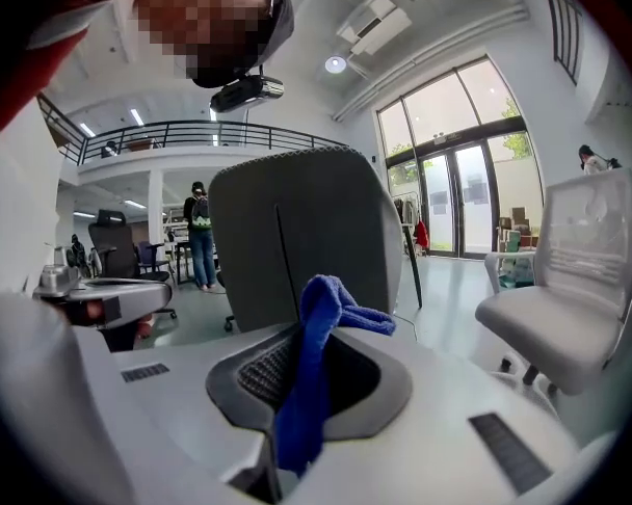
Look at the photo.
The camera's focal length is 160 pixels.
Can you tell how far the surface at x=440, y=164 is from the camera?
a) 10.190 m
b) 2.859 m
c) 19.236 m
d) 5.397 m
b

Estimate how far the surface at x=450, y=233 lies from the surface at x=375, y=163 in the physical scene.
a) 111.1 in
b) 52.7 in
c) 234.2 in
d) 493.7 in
a

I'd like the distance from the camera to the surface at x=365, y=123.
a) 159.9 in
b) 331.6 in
a

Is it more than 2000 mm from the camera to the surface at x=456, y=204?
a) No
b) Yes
b

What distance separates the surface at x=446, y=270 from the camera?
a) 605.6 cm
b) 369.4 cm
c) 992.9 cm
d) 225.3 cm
d

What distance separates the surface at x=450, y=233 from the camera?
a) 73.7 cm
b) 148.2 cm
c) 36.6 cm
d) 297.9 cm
d

